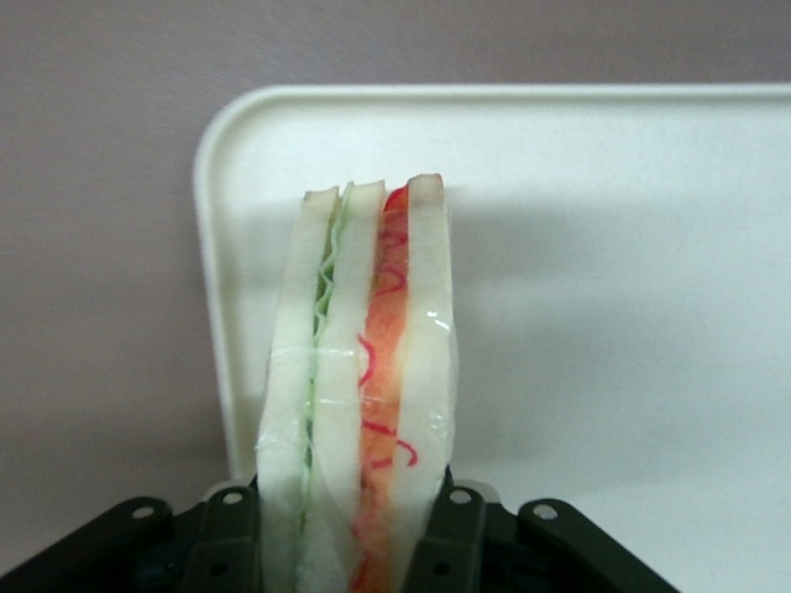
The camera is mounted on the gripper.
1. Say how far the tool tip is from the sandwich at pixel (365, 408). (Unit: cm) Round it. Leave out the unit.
6
